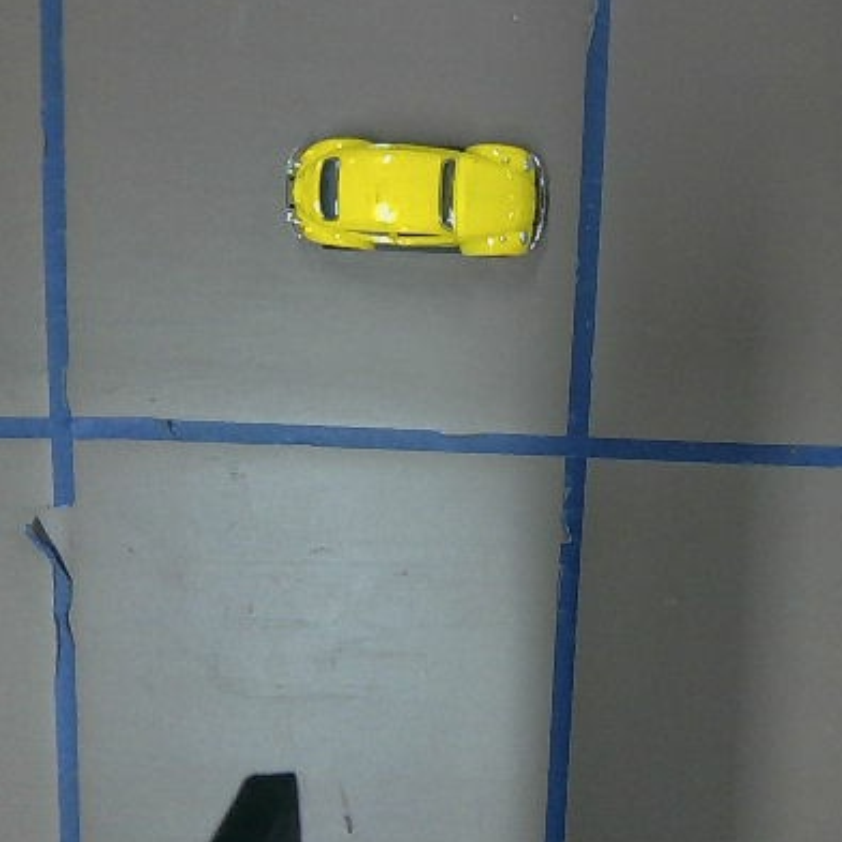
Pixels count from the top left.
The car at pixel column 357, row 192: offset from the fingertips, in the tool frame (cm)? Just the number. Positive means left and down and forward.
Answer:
+8.3, -13.3, +27.7
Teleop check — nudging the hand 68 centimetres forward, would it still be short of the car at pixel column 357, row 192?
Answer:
no
